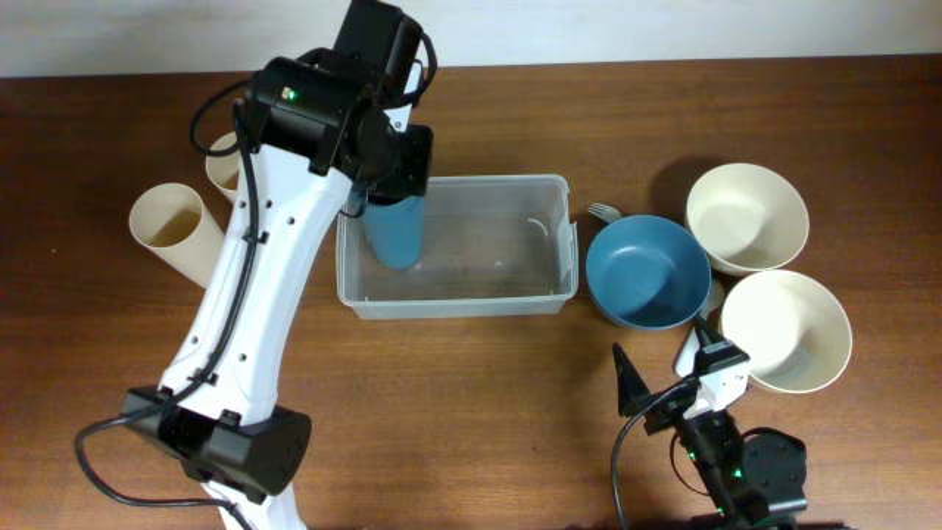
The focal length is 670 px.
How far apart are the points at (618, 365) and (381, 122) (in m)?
0.415
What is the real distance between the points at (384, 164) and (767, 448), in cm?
42.0
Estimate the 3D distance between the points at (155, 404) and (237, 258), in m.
0.106
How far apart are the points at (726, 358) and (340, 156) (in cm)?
49.4
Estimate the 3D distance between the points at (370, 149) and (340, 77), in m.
0.054
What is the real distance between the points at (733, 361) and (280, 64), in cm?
54.3
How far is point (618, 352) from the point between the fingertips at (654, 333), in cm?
5.5
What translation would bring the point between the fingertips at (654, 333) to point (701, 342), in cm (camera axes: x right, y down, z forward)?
5.5, 1.0, 0.3
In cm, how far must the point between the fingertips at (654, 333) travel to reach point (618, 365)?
5.8
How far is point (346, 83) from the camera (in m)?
0.438
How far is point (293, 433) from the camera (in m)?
0.487
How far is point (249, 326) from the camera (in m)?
0.428
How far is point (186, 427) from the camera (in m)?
0.484
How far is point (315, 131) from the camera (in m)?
0.431
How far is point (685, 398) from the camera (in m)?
0.691
